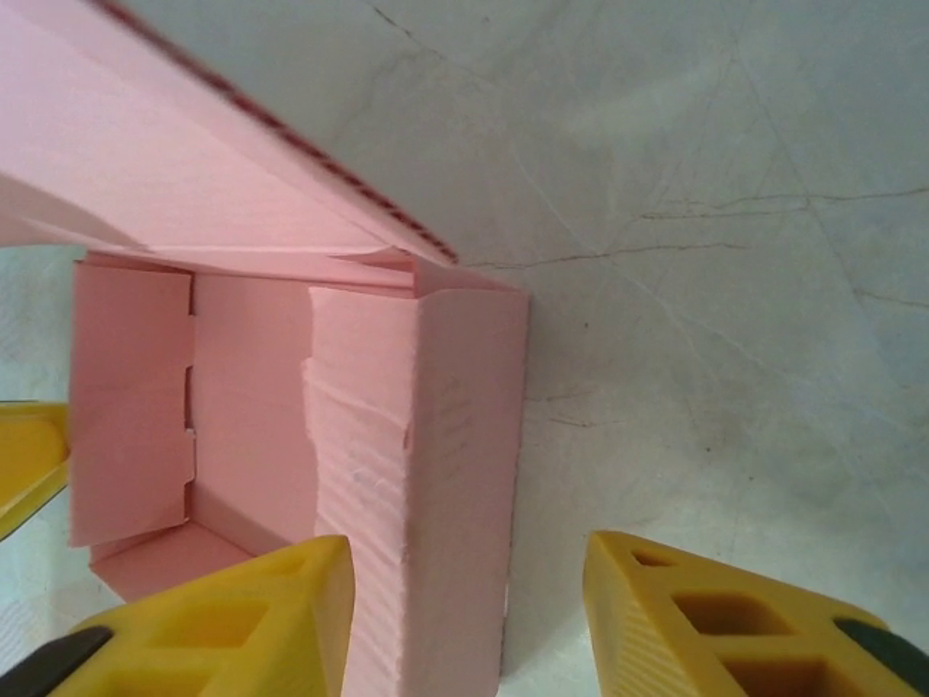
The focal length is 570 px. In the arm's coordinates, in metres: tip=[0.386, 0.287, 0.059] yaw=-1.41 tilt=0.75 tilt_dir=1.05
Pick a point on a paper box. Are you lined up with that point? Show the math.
Paper box: pixel (292, 373)
Where the gripper would land if lowered vertically: (580, 503)
Error right in the image ≈ -0.096 m
Error up in the image ≈ 0.028 m
Image right, in the arm's axes = (cos(yaw), sin(yaw)) = (cos(-1.41), sin(-1.41)) = (0.160, -0.987)
Image up, in the arm's axes = (-sin(yaw), cos(yaw)) = (0.987, 0.160)
Move = error right * image right + error up * image up = -0.096 * (0.160, -0.987) + 0.028 * (0.987, 0.160) = (0.012, 0.099) m
Goal = tip + move = (0.386, 0.287) + (0.012, 0.099) = (0.398, 0.386) m
Length of the move = sqrt(0.012^2 + 0.099^2) = 0.100 m
Lined up (within 0.02 m)? 0.100 >= 0.02, so no
